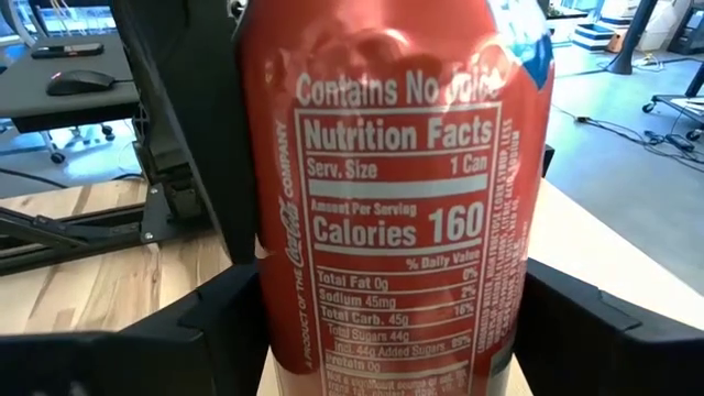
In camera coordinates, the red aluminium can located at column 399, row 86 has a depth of 53 mm.
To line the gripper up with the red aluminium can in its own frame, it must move 53 mm up.
